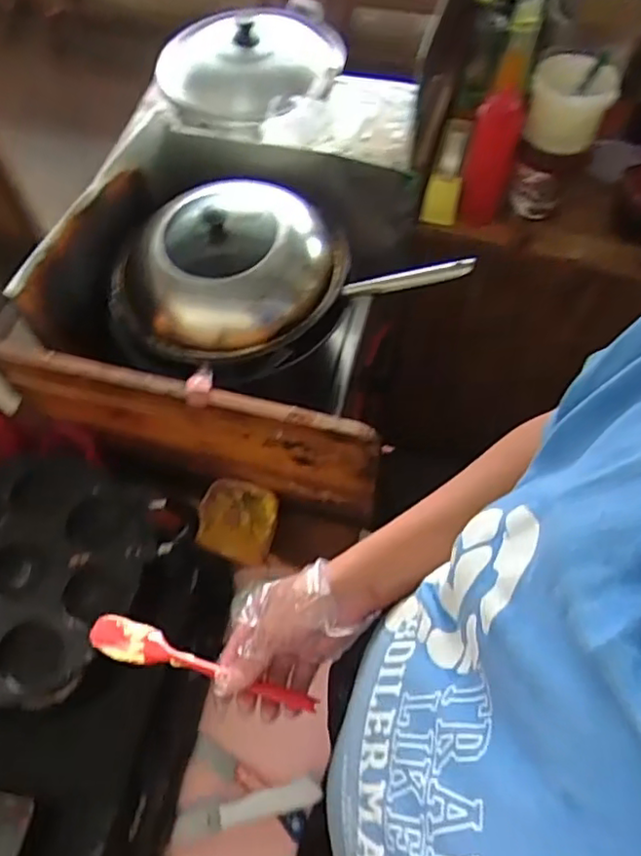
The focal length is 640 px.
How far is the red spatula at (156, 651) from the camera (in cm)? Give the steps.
Edge pixels: (91, 629), (316, 705)
Real span ≈ 19.9 cm
Span in the image = √((316 − 91)² + (705 − 629)²) = 237 px
Depth = focal length × real span ÷ span in the image = 640 × 19.9 ÷ 237 = 53.7 cm
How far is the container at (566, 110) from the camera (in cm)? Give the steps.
Edge pixels: (571, 52), (571, 155)
Real span ≈ 15.2 cm
Span in the image = 155 − 52 = 103 px
Depth = focal length × real span ÷ span in the image = 640 × 15.2 ÷ 103 = 94.4 cm
